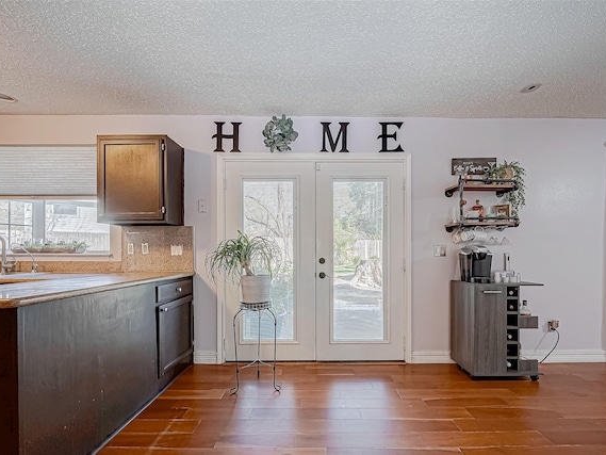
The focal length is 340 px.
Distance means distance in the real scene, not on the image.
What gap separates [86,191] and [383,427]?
11.0 feet

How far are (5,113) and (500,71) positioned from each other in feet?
14.6

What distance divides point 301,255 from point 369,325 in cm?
96

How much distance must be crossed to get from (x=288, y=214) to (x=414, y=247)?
1304 mm

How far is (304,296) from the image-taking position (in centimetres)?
335

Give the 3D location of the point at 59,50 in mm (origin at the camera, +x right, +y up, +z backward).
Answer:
(-1604, 1165, -2273)

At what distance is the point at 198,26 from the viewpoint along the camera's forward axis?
2005 millimetres

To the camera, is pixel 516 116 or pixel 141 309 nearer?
pixel 141 309

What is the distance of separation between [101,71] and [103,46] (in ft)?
1.30

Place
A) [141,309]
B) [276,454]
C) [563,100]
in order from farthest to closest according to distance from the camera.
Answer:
1. [563,100]
2. [141,309]
3. [276,454]

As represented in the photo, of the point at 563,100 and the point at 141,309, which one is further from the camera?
the point at 563,100

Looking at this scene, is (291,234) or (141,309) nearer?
(141,309)

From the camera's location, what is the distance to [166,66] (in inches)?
97.0

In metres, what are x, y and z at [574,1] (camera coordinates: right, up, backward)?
(1.43, 1.19, -1.75)

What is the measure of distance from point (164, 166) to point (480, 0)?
2539mm

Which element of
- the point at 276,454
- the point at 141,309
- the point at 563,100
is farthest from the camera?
the point at 563,100

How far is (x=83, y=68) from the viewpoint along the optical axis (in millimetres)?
2504

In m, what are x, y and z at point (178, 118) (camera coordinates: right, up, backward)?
(-1.24, 1.09, -3.42)

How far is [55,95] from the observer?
295cm

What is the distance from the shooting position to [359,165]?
11.0ft

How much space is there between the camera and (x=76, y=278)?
255 cm

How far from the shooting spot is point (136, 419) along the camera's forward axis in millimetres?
2287

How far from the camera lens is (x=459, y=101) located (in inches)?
118
